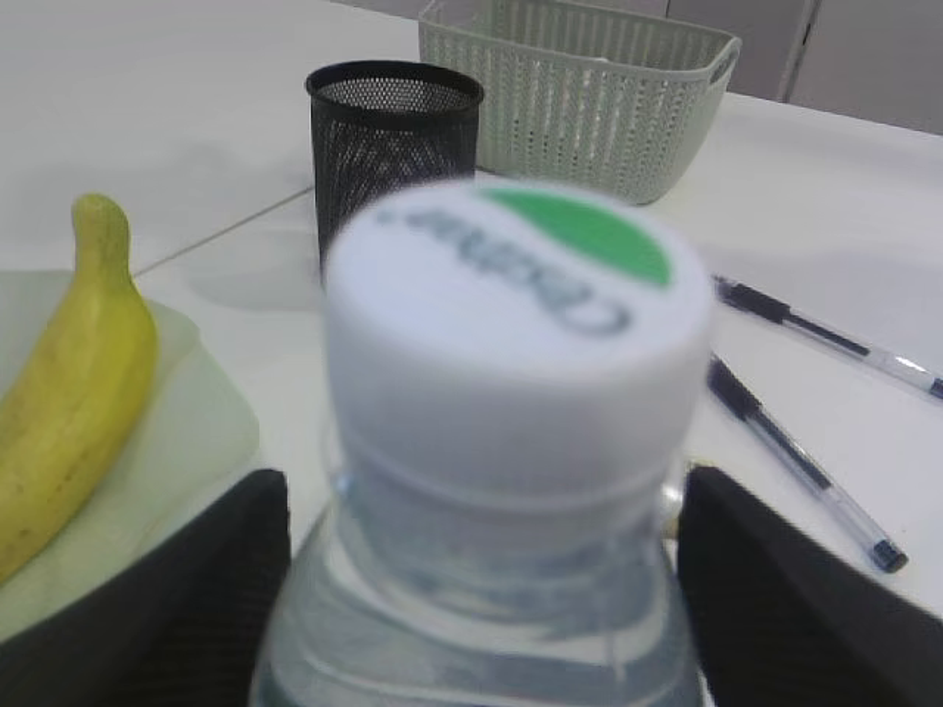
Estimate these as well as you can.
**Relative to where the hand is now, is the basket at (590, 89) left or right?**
right

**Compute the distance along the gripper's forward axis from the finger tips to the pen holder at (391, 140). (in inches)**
8.9

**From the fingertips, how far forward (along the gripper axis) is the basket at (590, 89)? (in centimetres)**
37.8

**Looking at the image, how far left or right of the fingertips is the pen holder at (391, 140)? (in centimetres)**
4.0 to the left

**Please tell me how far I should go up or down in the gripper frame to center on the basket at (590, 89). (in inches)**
1.9 up

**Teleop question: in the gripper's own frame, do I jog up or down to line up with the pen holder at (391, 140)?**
up

